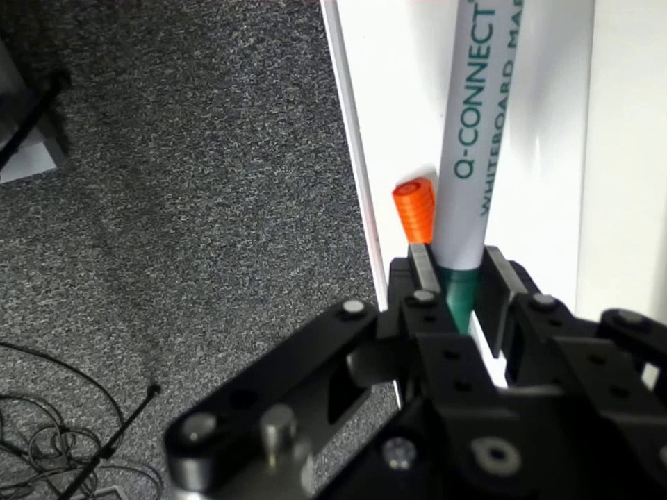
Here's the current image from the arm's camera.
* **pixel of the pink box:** No pink box in this image
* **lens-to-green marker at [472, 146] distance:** 5.7 inches
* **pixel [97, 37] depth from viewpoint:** 29.6 inches
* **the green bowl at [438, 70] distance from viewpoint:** Not in frame
